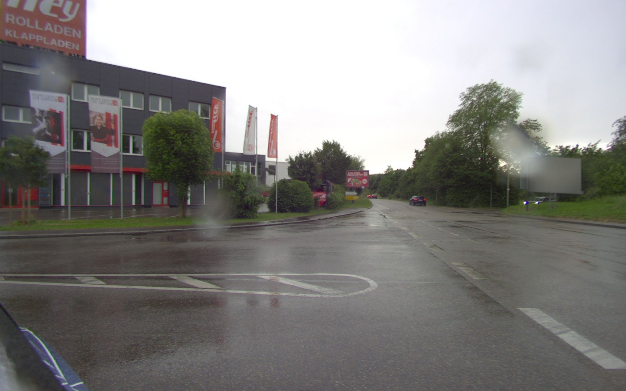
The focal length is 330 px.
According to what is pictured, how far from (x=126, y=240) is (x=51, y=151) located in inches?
368

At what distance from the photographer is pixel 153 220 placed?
59.8 ft

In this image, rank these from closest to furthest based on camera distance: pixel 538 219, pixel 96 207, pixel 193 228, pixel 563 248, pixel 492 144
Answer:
1. pixel 563 248
2. pixel 193 228
3. pixel 538 219
4. pixel 96 207
5. pixel 492 144

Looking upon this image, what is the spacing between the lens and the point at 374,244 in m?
9.64

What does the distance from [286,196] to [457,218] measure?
12.2 metres

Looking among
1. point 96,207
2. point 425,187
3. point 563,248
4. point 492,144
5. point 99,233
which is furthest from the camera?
point 425,187

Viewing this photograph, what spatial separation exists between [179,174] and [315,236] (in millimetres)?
9356

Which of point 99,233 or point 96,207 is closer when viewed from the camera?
point 99,233

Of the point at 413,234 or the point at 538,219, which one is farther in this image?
the point at 538,219

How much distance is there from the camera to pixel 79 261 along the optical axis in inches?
307

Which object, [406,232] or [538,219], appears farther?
[538,219]

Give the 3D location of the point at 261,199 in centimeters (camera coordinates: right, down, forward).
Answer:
(-288, 28, 2001)

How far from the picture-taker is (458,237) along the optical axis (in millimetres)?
11355

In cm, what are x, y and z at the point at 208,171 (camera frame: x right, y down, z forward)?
(-607, -138, 1984)

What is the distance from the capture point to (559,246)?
29.9 ft

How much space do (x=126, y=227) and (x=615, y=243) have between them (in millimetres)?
17619

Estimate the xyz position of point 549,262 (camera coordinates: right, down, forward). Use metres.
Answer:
(5.11, 1.41, 6.88)

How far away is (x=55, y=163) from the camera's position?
16.9m

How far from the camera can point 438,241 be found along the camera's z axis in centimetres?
1033

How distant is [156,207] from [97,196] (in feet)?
15.2

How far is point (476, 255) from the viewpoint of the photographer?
7875 millimetres

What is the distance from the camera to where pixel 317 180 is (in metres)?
28.9

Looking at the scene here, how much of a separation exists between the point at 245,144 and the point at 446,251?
1507 centimetres
